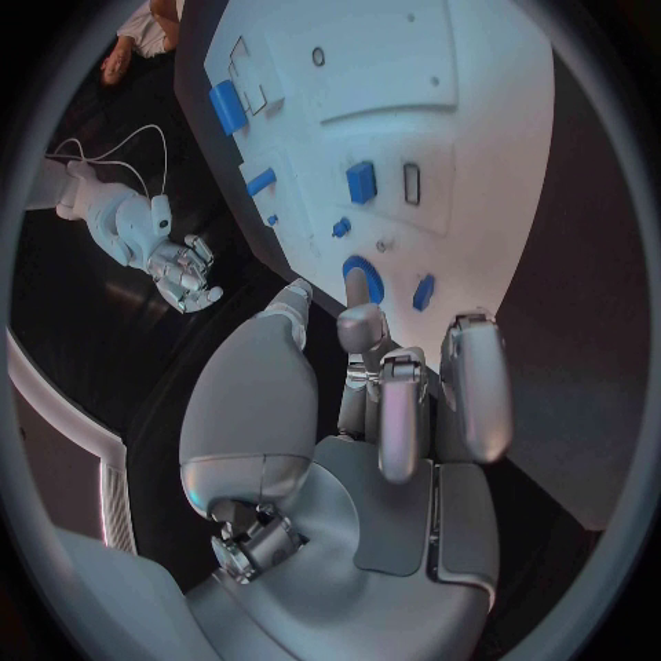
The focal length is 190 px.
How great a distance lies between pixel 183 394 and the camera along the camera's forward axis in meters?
0.758

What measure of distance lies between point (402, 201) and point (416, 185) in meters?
0.017

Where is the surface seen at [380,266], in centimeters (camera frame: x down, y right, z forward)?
(-5.8, 5.2, 19.7)

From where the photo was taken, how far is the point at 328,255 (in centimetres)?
26.6

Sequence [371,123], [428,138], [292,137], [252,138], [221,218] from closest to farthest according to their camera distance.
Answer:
[428,138] → [371,123] → [292,137] → [252,138] → [221,218]

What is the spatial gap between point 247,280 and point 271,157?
0.876m

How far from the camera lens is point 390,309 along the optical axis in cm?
23.1

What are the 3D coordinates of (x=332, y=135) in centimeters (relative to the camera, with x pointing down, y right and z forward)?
(-13.5, -0.1, 12.7)

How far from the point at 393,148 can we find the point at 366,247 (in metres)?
0.101

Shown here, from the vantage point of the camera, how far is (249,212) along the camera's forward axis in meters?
0.402

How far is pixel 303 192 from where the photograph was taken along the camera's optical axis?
0.207 metres

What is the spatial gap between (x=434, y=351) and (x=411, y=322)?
0.138 ft

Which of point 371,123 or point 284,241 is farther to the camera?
point 284,241

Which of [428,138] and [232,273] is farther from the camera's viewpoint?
[232,273]

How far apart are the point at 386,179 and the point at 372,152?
0.063 ft

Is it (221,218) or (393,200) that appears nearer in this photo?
(393,200)

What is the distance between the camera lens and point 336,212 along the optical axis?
0.631 feet

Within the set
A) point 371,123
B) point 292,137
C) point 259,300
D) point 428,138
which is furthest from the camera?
point 259,300

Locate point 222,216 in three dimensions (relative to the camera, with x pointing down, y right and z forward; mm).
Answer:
(-416, -499, 701)

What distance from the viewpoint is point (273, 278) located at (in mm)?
933

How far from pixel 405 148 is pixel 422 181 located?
2.0cm

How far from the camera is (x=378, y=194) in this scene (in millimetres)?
132

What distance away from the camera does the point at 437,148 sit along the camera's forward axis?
7.7cm
